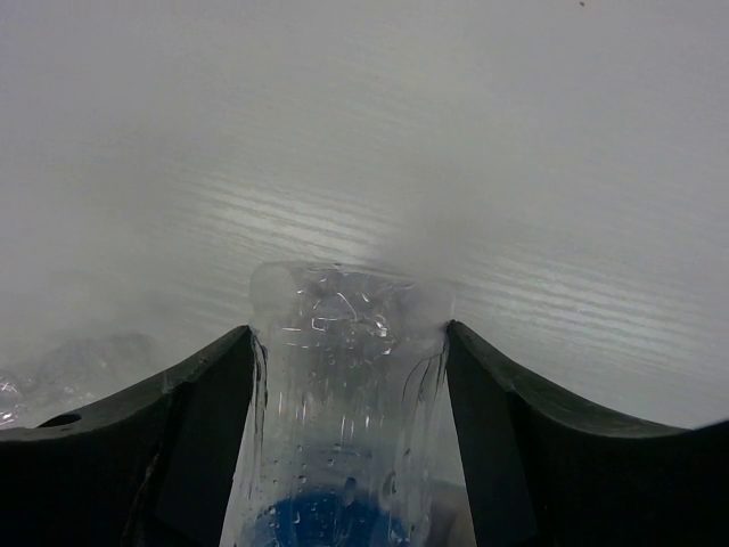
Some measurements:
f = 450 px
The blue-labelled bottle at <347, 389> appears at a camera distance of 168 mm.
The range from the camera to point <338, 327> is 168 mm.
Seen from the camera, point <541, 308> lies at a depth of 181 mm.
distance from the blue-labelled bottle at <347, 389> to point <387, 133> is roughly 103 mm
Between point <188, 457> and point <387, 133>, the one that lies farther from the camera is point <387, 133>.
